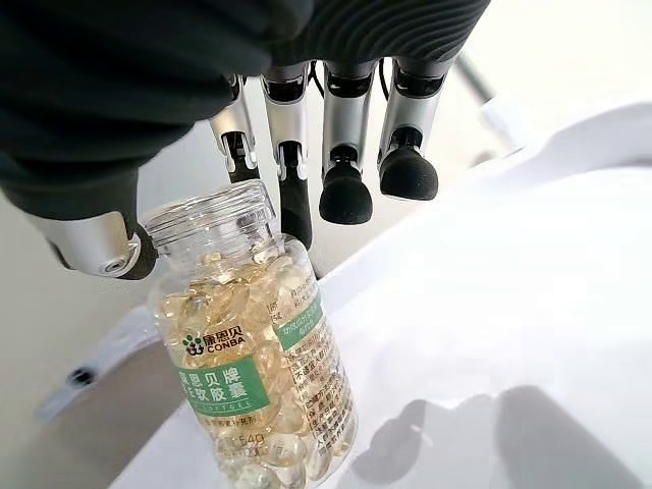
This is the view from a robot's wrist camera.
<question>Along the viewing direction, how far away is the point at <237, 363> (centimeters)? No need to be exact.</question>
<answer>10 centimeters</answer>
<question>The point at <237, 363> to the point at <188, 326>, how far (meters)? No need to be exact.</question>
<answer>0.02 meters</answer>
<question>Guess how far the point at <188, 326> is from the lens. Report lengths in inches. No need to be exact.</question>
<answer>4 inches</answer>
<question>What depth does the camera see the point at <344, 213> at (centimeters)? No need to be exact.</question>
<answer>12 centimeters</answer>
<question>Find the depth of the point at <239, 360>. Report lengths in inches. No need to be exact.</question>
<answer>4 inches</answer>
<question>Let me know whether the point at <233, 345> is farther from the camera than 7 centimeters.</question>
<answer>Yes</answer>
